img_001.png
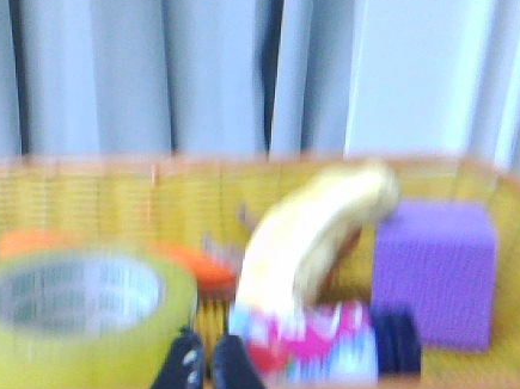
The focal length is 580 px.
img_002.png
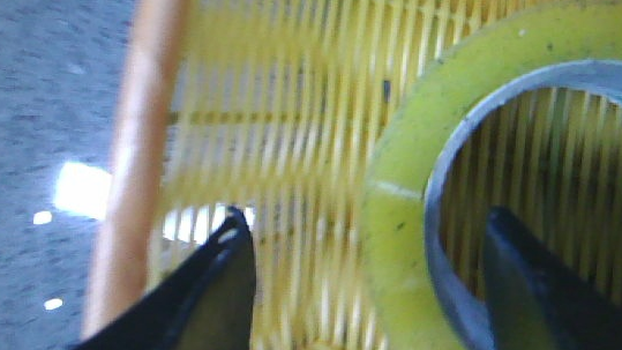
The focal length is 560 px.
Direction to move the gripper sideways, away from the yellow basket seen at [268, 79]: right.
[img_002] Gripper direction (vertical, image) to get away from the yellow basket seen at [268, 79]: down.
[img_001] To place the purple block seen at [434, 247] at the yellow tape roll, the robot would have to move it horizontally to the left in the image.
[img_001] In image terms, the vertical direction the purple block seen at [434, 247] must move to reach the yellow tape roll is down.
